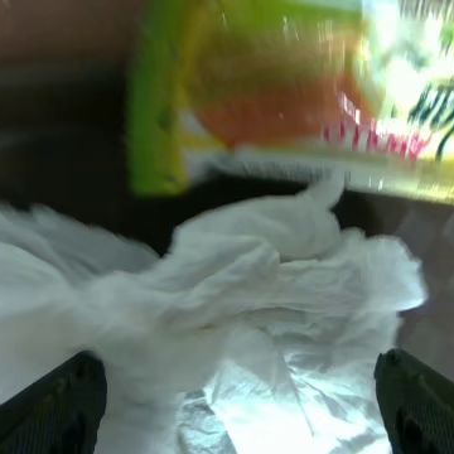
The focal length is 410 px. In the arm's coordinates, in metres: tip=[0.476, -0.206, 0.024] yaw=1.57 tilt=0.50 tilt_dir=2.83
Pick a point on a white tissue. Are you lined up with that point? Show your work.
White tissue: pixel (238, 329)
Spot straight below the gripper: (232, 369)
Error right in the image: about 0.002 m
Error up in the image: about 0.010 m
Image right, in the arm's axes = (cos(yaw), sin(yaw)) = (cos(1.57), sin(1.57)) = (0.001, 1.000)
Image up, in the arm's axes = (-sin(yaw), cos(yaw)) = (-1.000, 0.001)
Move = error right * image right + error up * image up = 0.002 * (0.001, 1.000) + 0.010 * (-1.000, 0.001) = (-0.010, 0.002) m
Target = tip + move = (0.476, -0.206) + (-0.010, 0.002) = (0.466, -0.204) m
Length of the move = sqrt((-0.010)^2 + 0.002^2) = 0.010 m
Lined up (within 0.02 m)? 0.010 < 0.02, so yes
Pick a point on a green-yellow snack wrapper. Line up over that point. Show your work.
Green-yellow snack wrapper: pixel (401, 95)
Spot straight below the gripper: (232, 369)
Error right in the image: about 0.046 m
Error up in the image: about 0.071 m
Image right, in the arm's axes = (cos(yaw), sin(yaw)) = (cos(1.57), sin(1.57)) = (0.001, 1.000)
Image up, in the arm's axes = (-sin(yaw), cos(yaw)) = (-1.000, 0.001)
Move = error right * image right + error up * image up = 0.046 * (0.001, 1.000) + 0.071 * (-1.000, 0.001) = (-0.071, 0.046) m
Target = tip + move = (0.476, -0.206) + (-0.071, 0.046) = (0.405, -0.160) m
Length of the move = sqrt((-0.071)^2 + 0.046^2) = 0.085 m
Lined up before moving (within 0.02 m)? 0.085 >= 0.02, so no
